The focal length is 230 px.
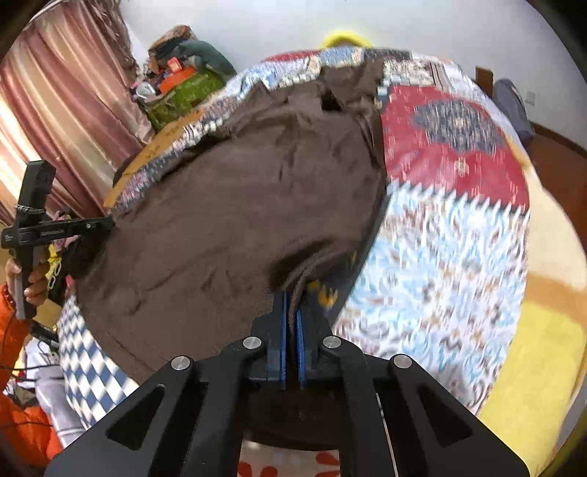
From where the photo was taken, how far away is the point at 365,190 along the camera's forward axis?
0.158m

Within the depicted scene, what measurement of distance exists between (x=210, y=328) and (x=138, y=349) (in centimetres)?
7.9

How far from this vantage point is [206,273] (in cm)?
16.1

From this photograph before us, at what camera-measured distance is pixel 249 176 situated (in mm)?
209

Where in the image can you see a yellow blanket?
[543, 330]

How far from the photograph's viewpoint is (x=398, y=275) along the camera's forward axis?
123 mm

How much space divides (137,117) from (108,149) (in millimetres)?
386

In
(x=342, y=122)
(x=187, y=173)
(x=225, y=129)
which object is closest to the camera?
(x=342, y=122)

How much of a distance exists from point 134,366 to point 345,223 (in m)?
0.200

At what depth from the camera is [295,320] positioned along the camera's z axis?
9.7 centimetres

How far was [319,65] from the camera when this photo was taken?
0.508 m

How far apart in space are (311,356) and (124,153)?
191.7 centimetres

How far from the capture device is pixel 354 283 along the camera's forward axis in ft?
0.426

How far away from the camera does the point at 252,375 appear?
6.5 centimetres

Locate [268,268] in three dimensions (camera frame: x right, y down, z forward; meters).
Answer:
(-0.011, 0.016, 0.143)

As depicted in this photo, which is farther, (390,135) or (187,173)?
(187,173)

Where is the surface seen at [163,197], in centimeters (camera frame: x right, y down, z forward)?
(-15.5, -5.8, 25.3)

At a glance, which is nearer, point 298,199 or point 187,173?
point 298,199
